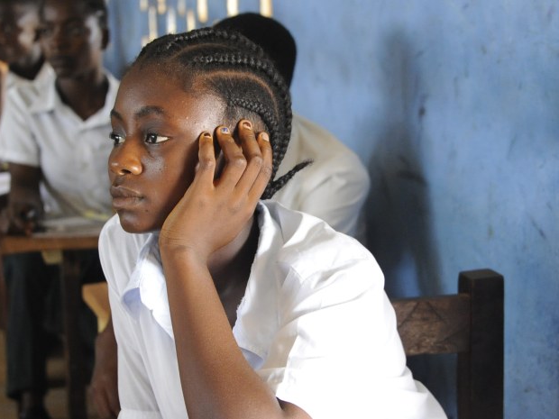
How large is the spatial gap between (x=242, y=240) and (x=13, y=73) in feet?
9.41

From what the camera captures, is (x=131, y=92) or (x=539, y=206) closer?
(x=131, y=92)

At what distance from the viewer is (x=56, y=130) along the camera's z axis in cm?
296

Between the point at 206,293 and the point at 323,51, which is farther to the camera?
the point at 323,51

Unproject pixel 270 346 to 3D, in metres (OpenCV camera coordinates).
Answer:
(-0.01, 0.15, 1.04)

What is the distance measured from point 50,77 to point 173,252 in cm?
238

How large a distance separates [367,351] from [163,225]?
0.91 feet

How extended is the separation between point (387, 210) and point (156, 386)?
3.02 feet

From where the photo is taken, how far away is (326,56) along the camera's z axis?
2.44 m

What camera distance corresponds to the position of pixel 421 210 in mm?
1841

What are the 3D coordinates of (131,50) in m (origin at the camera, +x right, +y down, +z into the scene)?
(-1.18, -1.27, 7.39)

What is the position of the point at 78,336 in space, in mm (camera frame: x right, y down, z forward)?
(-577, 366, 2666)

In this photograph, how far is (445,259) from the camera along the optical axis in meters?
1.75

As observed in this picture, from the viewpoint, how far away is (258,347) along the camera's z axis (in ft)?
3.74

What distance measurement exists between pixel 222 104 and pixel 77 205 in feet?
6.35

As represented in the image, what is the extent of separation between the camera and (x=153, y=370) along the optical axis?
4.03ft

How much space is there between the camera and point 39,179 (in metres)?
2.98

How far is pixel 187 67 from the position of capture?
1150 mm

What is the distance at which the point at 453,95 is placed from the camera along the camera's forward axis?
65.2 inches

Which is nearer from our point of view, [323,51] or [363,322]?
[363,322]

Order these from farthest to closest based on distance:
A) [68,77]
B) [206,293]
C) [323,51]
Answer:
[68,77] → [323,51] → [206,293]

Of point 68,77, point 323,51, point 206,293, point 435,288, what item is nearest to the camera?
point 206,293

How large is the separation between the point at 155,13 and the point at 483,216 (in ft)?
15.7
